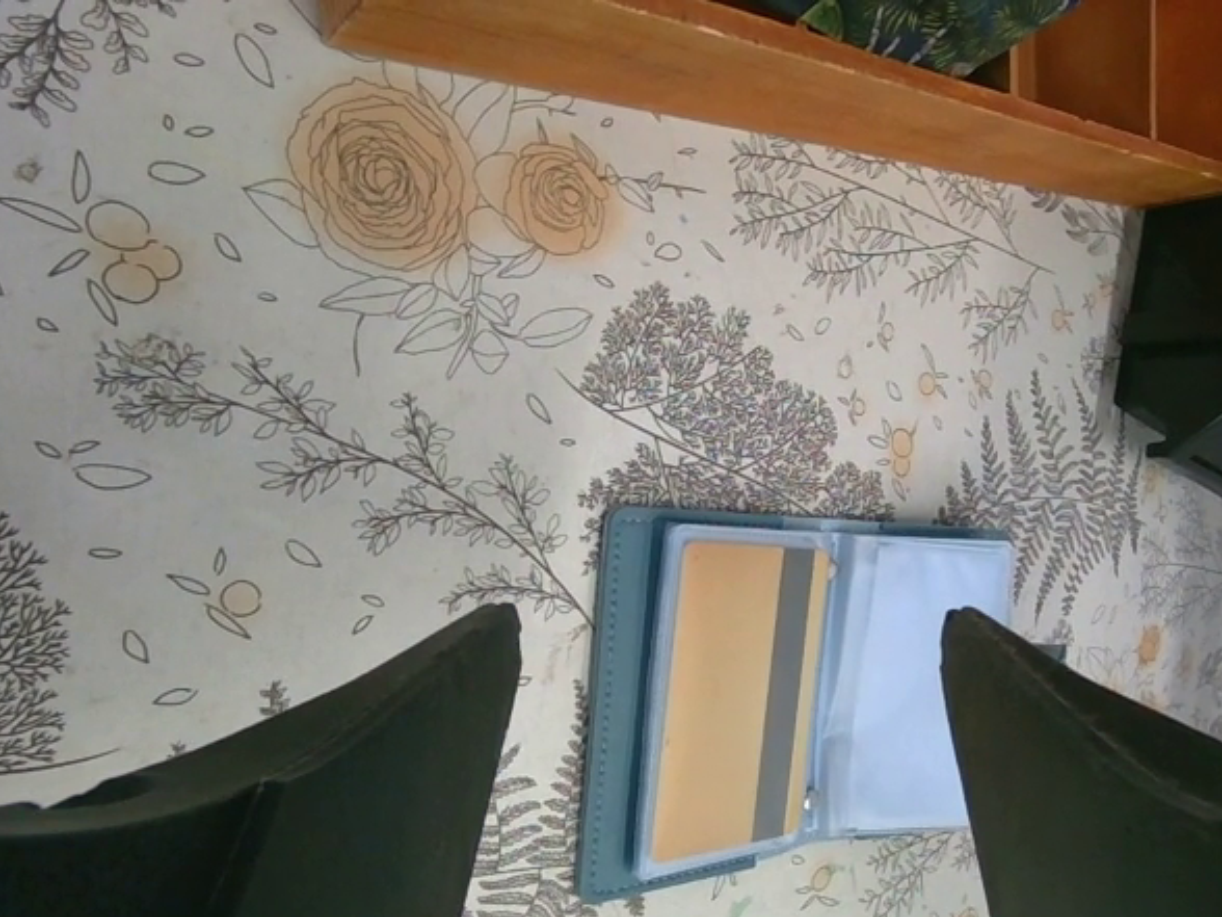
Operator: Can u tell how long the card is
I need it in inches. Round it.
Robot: 3 inches
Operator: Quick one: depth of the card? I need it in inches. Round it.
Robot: 10 inches
